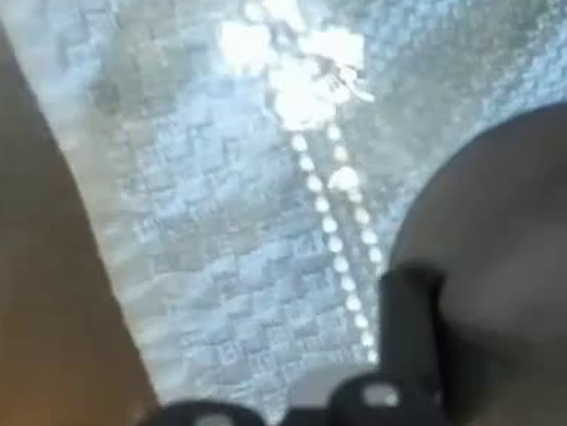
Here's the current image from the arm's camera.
Input: Say whether pixel (519, 210) sits closer to the lens than pixel (258, 423) does.
Output: no
Input: i need the depth for pixel (97, 2)
Output: approx. 25.7 cm
Input: I'd like to know how much farther pixel (175, 308) is than pixel (541, 341) from where the camera is.
Output: approx. 13.4 cm
